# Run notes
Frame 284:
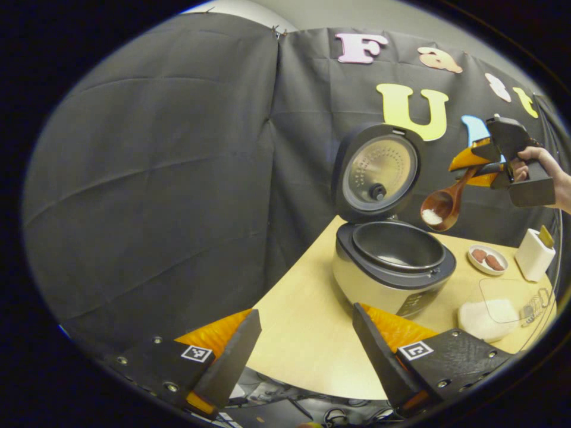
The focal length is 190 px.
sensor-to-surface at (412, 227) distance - 405mm
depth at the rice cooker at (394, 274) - 273mm
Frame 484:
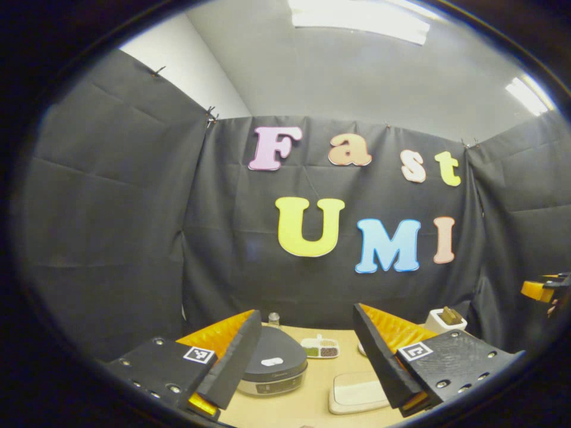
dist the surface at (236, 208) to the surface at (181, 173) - 414mm
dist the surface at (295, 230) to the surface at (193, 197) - 632mm
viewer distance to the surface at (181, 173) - 955mm
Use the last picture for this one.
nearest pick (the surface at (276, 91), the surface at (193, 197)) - the surface at (193, 197)
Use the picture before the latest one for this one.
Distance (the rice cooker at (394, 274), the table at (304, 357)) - 243mm
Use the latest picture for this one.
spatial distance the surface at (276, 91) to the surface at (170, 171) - 2487mm
